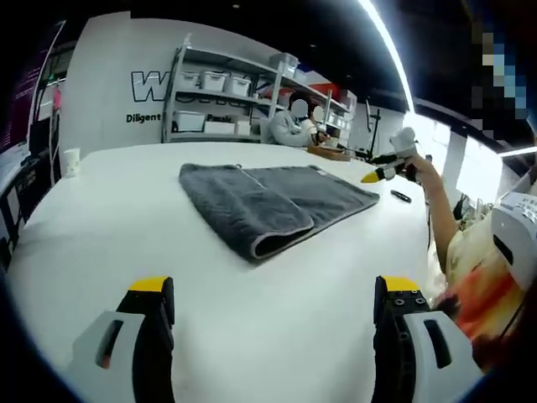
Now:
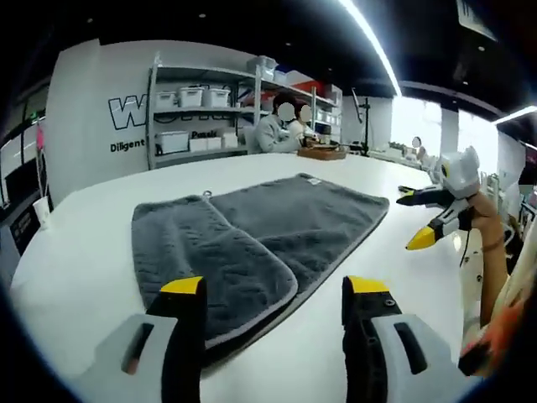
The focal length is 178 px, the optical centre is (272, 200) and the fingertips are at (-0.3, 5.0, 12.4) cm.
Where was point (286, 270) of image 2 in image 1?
[306, 214]
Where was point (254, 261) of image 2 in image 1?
[286, 206]
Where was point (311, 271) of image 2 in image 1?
[320, 219]
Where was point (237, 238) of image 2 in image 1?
[273, 193]
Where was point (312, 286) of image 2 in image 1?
[321, 226]
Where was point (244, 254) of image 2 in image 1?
[279, 202]
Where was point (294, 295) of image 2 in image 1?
[312, 227]
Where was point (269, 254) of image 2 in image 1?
[295, 205]
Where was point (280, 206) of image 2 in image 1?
[297, 183]
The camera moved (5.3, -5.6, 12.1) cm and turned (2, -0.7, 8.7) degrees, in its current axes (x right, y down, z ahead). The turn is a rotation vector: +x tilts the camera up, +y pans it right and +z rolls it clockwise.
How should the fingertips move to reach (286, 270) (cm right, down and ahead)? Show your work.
Match in image 1: (306, 214)
Lens distortion: too large to triangulate
Depth ≈ 19.9 cm
Right of the camera ≈ 1.8 cm
Down from the camera ≈ 8.2 cm
Offset = (right, down, depth) - fingertips = (1.8, 8.2, 19.9) - (-0.3, 5.0, 12.4) = (2.1, 3.2, 7.5) cm
If I closed now, would that point be between the fingertips? no
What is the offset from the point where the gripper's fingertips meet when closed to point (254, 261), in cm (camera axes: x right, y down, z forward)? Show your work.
Match in image 1: (286, 206)
Lens distortion: too large to triangulate
Depth ≈ 20.8 cm
Right of the camera ≈ -2.1 cm
Down from the camera ≈ 7.4 cm
Offset = (right, down, depth) - fingertips = (-2.1, 7.4, 20.8) - (-0.3, 5.0, 12.4) = (-1.8, 2.4, 8.4) cm
If I closed now, would that point be between the fingertips? no
